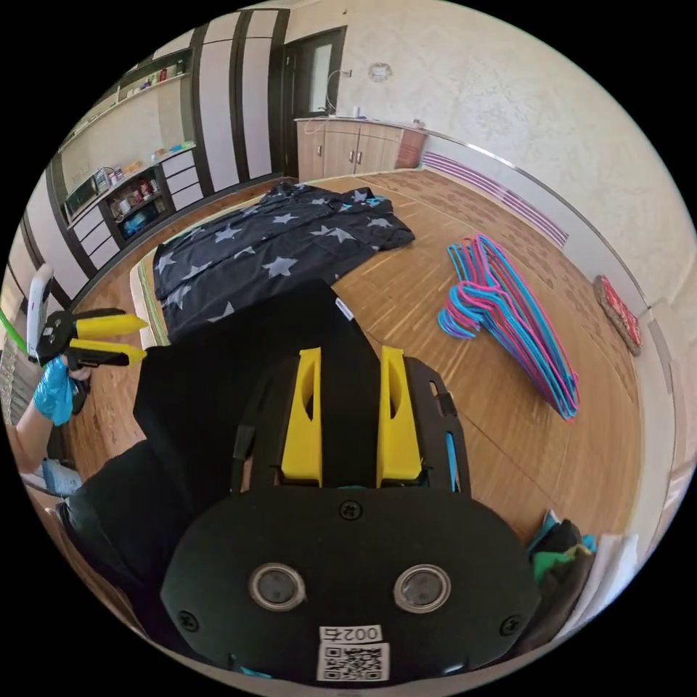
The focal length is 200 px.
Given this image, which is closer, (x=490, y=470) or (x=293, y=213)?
(x=490, y=470)

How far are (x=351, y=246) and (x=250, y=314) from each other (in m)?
0.304

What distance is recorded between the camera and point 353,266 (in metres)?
0.449

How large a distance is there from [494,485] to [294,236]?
714 mm

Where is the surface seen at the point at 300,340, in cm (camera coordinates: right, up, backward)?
(-7.8, 2.1, -31.3)

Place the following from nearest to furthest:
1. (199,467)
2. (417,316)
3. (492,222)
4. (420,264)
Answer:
(199,467)
(417,316)
(420,264)
(492,222)

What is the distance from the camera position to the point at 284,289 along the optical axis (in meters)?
0.395

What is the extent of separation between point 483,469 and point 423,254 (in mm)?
542

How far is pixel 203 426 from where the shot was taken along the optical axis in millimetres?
234

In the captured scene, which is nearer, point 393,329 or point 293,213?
point 393,329

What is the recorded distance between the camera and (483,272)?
385 mm

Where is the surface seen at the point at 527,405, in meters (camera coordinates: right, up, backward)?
(0.380, -0.112, -0.329)

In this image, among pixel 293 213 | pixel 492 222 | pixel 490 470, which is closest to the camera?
pixel 490 470

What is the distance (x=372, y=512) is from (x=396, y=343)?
327mm

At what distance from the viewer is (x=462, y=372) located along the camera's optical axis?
1.132 feet

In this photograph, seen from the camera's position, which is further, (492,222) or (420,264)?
(492,222)

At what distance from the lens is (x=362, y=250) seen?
0.478 meters

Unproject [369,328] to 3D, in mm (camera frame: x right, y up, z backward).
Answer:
(35, 45, -366)

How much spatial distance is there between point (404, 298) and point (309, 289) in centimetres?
19.8

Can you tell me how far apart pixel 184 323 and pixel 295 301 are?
24.2 centimetres

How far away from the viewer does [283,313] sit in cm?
33.3

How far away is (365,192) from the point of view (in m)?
0.678

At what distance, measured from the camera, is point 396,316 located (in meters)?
0.389
